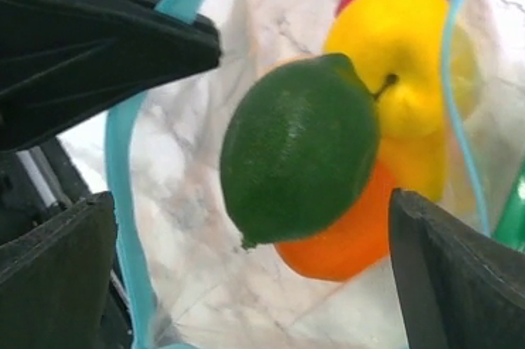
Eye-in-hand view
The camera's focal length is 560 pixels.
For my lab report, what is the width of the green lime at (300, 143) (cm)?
6.8 cm
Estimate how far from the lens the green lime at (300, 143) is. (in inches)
8.7 in
